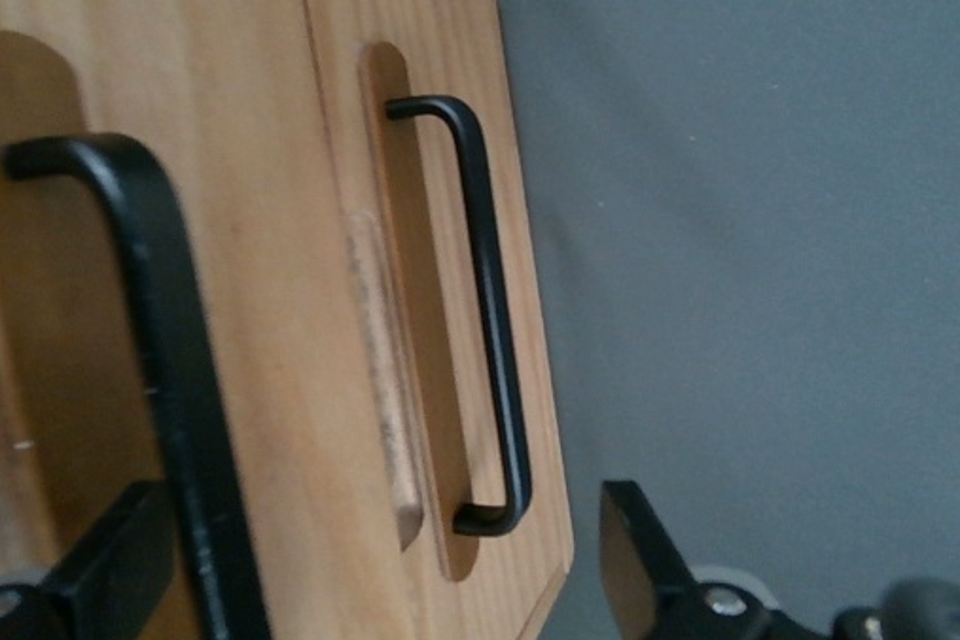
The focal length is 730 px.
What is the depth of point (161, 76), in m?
0.179
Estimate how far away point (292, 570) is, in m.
0.203
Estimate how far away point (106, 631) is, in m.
0.113
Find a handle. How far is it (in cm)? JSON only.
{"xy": [118, 167], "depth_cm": 12.7}
